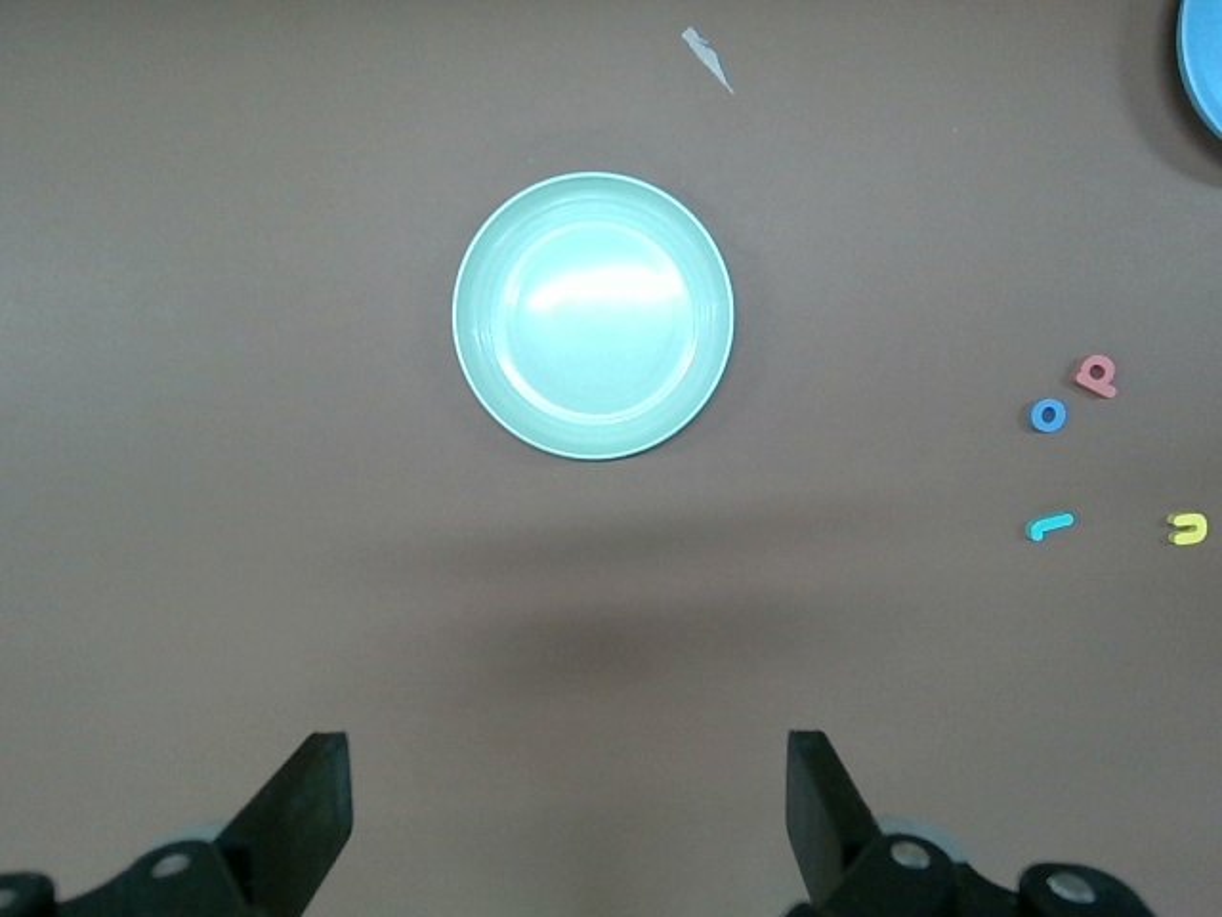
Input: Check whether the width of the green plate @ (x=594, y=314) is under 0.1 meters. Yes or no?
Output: no
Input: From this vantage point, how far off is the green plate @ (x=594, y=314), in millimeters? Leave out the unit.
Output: 537
